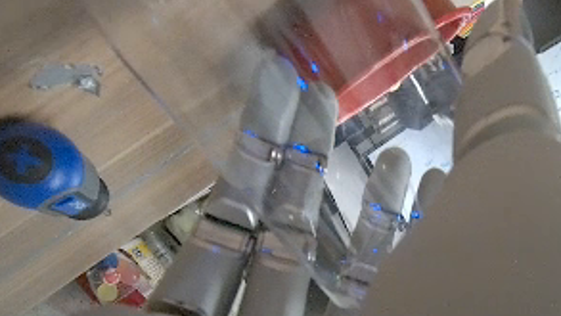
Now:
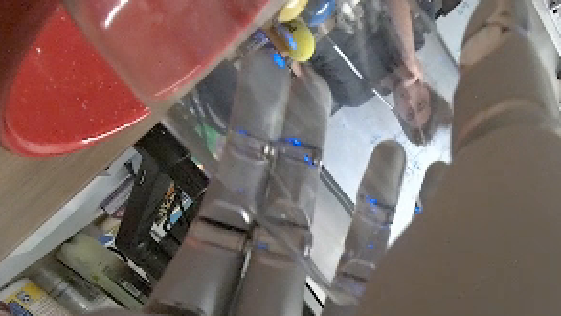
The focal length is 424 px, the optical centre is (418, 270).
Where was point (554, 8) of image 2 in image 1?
out of view
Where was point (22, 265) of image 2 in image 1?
[144, 226]
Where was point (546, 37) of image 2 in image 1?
out of view
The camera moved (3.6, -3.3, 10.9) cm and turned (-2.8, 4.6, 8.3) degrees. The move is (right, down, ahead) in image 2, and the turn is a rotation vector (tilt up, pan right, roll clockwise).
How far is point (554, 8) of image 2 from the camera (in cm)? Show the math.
In image 1: out of view, so can't triangulate
Estimated depth ≈ 221.1 cm
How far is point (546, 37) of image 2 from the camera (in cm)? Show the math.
In image 1: out of view, so can't triangulate
Estimated depth ≈ 230.6 cm
